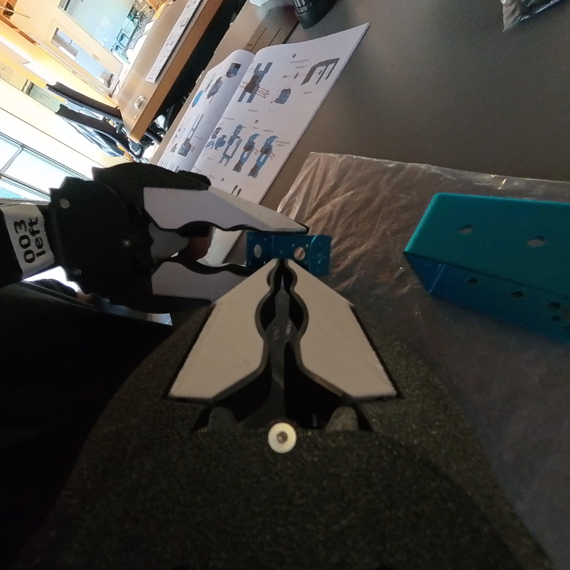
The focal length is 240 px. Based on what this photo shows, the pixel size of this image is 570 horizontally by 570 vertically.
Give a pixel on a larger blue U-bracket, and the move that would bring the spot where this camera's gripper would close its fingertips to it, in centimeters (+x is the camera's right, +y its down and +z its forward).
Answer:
(493, 246), offset (6.6, 0.3, -7.8)

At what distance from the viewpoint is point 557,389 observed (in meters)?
0.09

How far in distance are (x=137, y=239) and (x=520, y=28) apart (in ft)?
0.88

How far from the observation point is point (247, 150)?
0.30m

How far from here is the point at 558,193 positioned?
111 millimetres

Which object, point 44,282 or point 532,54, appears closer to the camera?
point 532,54

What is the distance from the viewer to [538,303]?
0.09m

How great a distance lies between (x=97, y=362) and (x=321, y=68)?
0.37 m

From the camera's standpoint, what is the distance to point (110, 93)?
4.48 m

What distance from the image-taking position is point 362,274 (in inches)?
6.24

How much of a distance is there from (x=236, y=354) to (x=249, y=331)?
0.034 feet

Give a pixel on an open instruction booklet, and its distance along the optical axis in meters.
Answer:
(262, 108), 0.309 meters

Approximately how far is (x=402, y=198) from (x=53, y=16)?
6597 mm

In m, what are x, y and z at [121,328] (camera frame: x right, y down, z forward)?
(-0.170, 0.045, 0.250)

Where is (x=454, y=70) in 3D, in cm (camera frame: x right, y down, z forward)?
(11.5, -14.5, 16.2)

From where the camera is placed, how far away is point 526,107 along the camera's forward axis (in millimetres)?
129

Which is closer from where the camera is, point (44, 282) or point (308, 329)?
point (308, 329)

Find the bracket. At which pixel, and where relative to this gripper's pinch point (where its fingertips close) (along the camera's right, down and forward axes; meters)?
(290,251), offset (0.004, -0.006, 0.001)

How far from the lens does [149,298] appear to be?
0.16 meters

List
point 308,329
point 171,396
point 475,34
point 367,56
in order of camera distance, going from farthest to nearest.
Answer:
point 367,56
point 475,34
point 308,329
point 171,396
